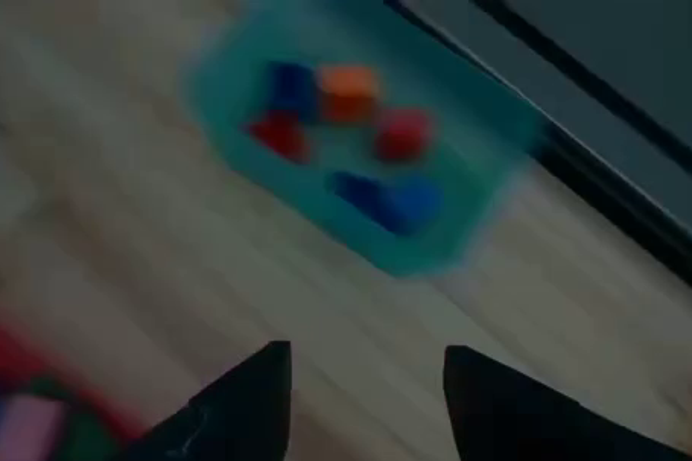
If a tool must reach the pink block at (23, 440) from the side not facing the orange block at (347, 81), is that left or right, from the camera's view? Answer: left
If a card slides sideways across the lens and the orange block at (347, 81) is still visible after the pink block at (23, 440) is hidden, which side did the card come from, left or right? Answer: left
